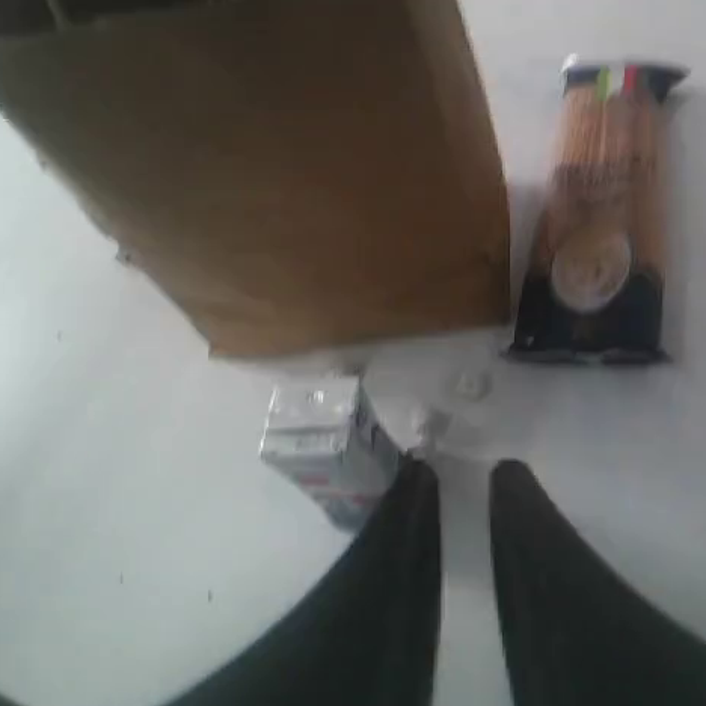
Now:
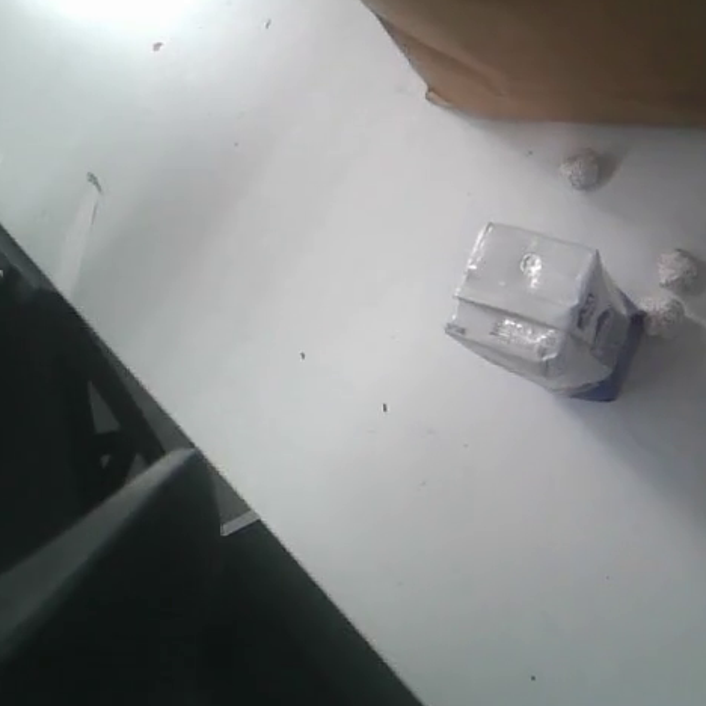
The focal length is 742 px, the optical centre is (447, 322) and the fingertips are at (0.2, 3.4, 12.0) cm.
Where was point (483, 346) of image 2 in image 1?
[290, 461]
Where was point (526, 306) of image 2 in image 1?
[318, 421]
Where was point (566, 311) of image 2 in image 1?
[347, 416]
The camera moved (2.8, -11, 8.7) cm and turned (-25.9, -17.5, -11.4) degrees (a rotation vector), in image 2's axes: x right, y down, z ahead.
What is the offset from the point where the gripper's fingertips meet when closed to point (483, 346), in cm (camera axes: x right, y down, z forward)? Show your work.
Match in image 1: (290, 461)
Lens distortion: small
Without the rotation = (290, 461) rotated by (25.9, 17.5, 11.4) degrees = (531, 108)
Disparity in y = 108 - 346 = -238 px
Pixels from centre = 108 - 322 = -214 px
Depth = (focal length * move down - pixels from centre * move ahead) / disparity = (742 * (-11) - (-214) * 8.7) / (-238) = (-8162 - (-1861.8)) / (-238) = -6300.2 / (-238) = 26.5 cm
Right of the camera = (x - centre x) * depth / focal length = (483 - 447) * 26.5 / 742 = 1.3 cm
Down from the camera = (y - centre y) * depth / focal length = (346 - 322) * 26.5 / 742 = 0.9 cm
Offset = (right, down, depth) - fingertips = (1.3, 0.9, 26.5) - (0.2, 3.4, 12.0) = (1.1, -2.5, 14.5) cm
Is that point where the fingertips would close? no
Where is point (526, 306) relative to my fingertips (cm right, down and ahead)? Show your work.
Match in image 1: (318, 421)
Lens distortion: small
Without the rotation = (318, 421) rotated by (25.9, 17.5, 11.4) degrees = (566, 71)
Disparity in y = 71 - 306 = -235 px
Pixels from centre = 71 - 322 = -251 px
Depth = (focal length * move down - pixels from centre * move ahead) / disparity = (742 * (-11) - (-251) * 8.7) / (-235) = (-8162 - (-2183.7)) / (-235) = -5978.3 / (-235) = 25.4 cm
Right of the camera = (x - centre x) * depth / focal length = (526 - 447) * 25.4 / 742 = 2.7 cm
Down from the camera = (y - centre y) * depth / focal length = (306 - 322) * 25.4 / 742 = -0.5 cm
Offset = (right, down, depth) - fingertips = (2.7, -0.5, 25.4) - (0.2, 3.4, 12.0) = (2.5, -3.9, 13.4) cm
Is that point where the fingertips would close? no
